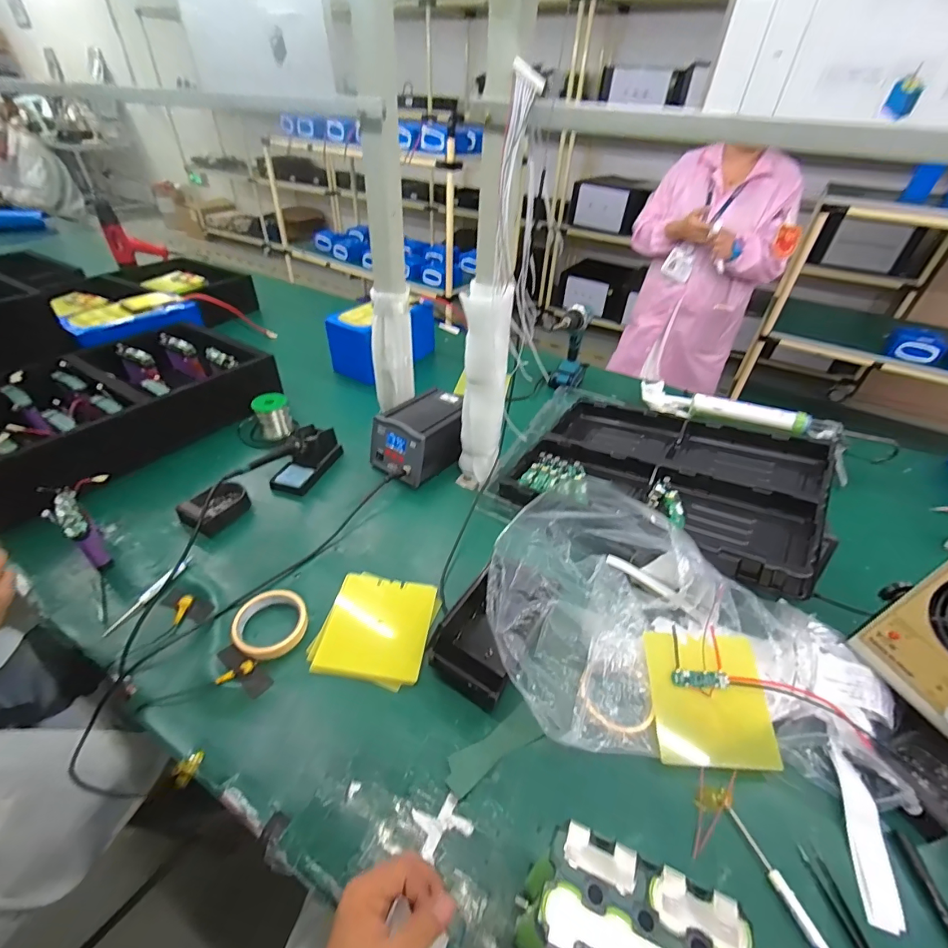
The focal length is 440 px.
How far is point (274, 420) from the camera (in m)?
0.930
